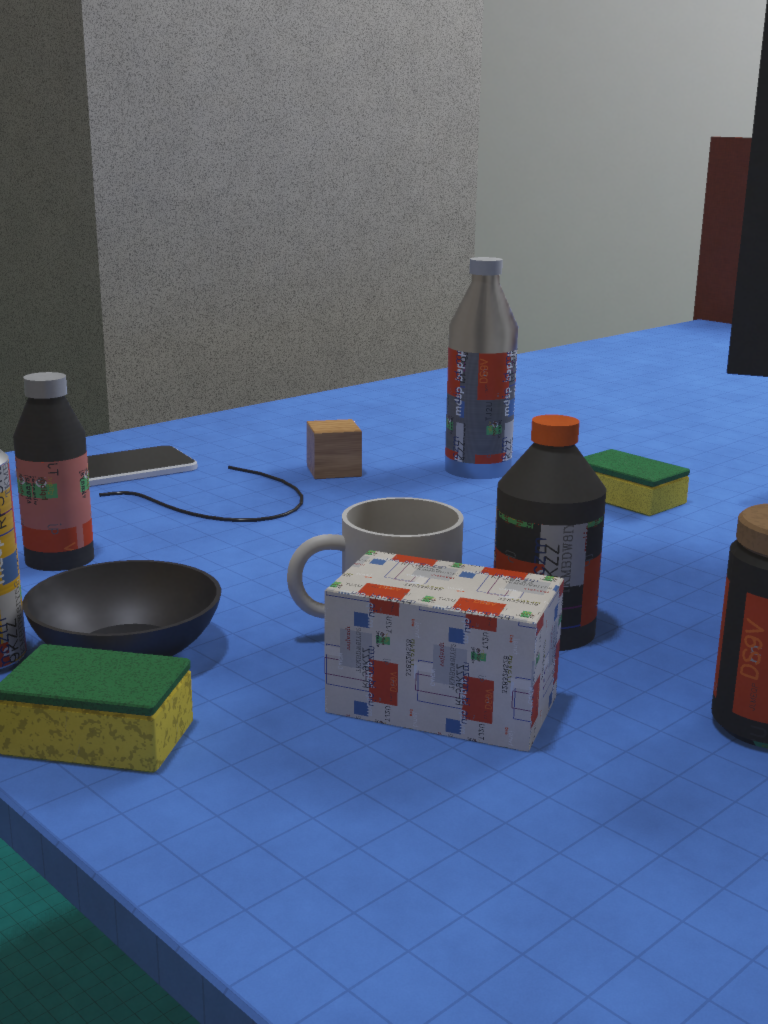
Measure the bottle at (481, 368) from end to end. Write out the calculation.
Actual size ≈ 20.5 cm
Endpoints: (478, 478), (485, 257)
Size in the image = sqrt((485 - 478)^2 + (478 - 257)^2) = 221 px
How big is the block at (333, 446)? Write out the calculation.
Actual size ≈ 5.5 cm
Endpoints: (333, 420), (335, 477)
Size in the image = sqrt((335 - 333)^2 + (477 - 420)^2) = 57 px
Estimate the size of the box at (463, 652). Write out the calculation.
Actual size ≈ 13.4 cm
Endpoints: (325, 633), (557, 666)
Size in the image = sqrt((557 - 325)^2 + (666 - 633)^2) = 234 px
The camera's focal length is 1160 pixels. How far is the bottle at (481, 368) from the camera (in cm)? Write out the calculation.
Depth = focal length * actual size / size in the image = 1160 * 20.5 / 221 = 107.6 cm
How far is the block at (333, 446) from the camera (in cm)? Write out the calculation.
Depth = focal length * actual size / size in the image = 1160 * 5.5 / 57 = 111.9 cm
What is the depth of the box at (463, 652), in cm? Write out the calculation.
Depth = focal length * actual size / size in the image = 1160 * 13.4 / 234 = 66.4 cm
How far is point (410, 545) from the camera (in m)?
0.715
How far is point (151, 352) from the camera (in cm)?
171.0
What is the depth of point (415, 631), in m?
0.632
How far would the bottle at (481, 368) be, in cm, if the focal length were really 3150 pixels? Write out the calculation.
Depth = focal length * actual size / size in the image = 3150 * 20.5 / 221 = 292.2 cm
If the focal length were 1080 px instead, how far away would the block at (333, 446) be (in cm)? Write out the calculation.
Depth = focal length * actual size / size in the image = 1080 * 5.5 / 57 = 104.2 cm
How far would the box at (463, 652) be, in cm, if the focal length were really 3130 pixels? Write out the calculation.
Depth = focal length * actual size / size in the image = 3130 * 13.4 / 234 = 179.2 cm
